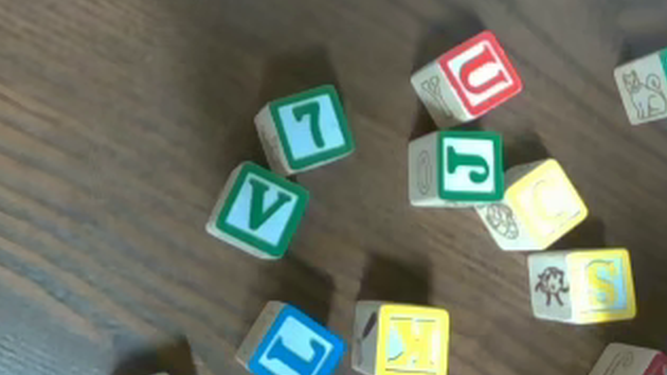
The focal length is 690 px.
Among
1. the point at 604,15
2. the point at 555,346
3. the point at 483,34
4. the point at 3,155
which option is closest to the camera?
the point at 3,155

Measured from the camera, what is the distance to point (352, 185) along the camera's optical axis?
31.6cm

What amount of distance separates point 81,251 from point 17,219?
0.097 feet

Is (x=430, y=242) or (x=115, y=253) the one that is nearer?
(x=115, y=253)

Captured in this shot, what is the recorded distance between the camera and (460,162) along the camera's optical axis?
30.0 cm

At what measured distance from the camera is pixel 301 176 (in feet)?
1.02

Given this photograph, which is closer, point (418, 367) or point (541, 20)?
point (418, 367)

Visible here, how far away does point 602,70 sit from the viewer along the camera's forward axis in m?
0.36

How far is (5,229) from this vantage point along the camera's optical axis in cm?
26.9

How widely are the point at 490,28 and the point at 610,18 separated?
67 mm

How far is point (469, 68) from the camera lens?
0.31m

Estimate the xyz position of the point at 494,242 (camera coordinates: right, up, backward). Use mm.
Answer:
(73, -25, -334)

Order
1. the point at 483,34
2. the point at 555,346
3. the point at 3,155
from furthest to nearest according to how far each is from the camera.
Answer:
the point at 555,346 > the point at 483,34 > the point at 3,155

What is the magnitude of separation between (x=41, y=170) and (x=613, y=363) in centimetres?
26.8

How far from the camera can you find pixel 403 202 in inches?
12.70

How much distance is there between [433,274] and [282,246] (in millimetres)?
83

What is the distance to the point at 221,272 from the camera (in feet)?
0.97

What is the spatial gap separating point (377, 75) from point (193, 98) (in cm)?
8.7

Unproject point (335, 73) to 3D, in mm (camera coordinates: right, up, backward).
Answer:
(0, 53, -319)

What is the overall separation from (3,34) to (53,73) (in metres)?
0.03

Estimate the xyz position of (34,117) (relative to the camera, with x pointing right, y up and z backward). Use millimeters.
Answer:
(-127, 30, -277)

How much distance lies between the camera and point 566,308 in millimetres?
313
